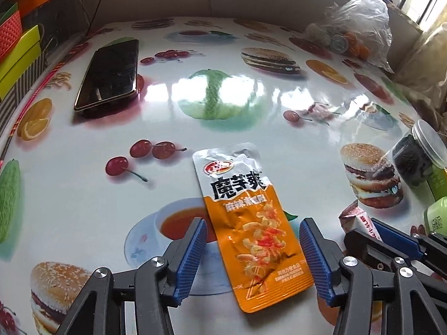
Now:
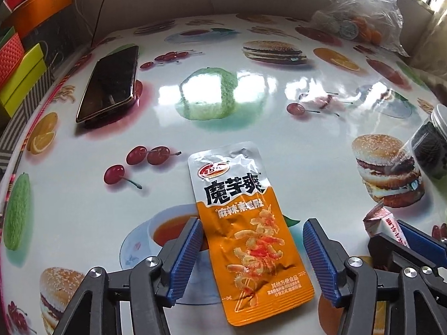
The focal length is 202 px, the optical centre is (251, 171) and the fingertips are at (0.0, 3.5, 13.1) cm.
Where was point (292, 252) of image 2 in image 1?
[293, 243]
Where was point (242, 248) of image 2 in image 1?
[250, 239]
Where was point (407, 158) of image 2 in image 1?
[388, 166]
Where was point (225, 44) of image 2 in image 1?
[223, 47]
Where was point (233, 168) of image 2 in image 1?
[237, 167]
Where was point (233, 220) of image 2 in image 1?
[240, 213]
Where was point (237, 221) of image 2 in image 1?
[244, 214]
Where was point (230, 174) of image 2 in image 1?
[235, 172]
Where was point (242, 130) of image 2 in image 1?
[242, 131]
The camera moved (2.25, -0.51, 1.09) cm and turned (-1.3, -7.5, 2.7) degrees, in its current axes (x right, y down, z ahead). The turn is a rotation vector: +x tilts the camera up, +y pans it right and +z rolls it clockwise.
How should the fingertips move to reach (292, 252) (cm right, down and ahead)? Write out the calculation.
Match in image 1: (293, 243)
Lens distortion: small
Without the rotation = (293, 243) rotated by (1.3, 7.5, -2.7) degrees = (324, 238)
Shift in x = 324 - 292 = 32 px
Pixels from centre = 324 - 251 = 73 px
Depth = (focal length * move right - pixels from centre * move ahead) / shift = (202 * 2.25 - 73 * 1.09) / 32 = (454.5 - 79.57) / 32 = 374.93 / 32 = 11.7 cm
Right of the camera ≈ 2.6 cm
Down from the camera ≈ 5.1 cm
Offset = (right, down, depth) - fingertips = (2.6, 5.1, 11.7) - (0.0, 3.5, 13.1) = (2.6, 1.6, -1.4) cm
Between the fingers? maybe
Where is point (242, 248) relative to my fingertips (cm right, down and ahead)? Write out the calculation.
Match in image 1: (250, 239)
Lens distortion: small
Without the rotation = (250, 239) rotated by (1.3, 7.5, -2.7) degrees = (280, 234)
Shift in x = 280 - 242 = 38 px
Pixels from centre = 280 - 251 = 29 px
Depth = (focal length * move right - pixels from centre * move ahead) / shift = (202 * 2.25 - 29 * 1.09) / 38 = (454.5 - 31.61) / 38 = 422.89 / 38 = 11.1 cm
Right of the camera ≈ -0.5 cm
Down from the camera ≈ 4.5 cm
Offset = (right, down, depth) - fingertips = (-0.5, 4.5, 11.1) - (0.0, 3.5, 13.1) = (-0.5, 1.0, -2.0) cm
Between the fingers? yes
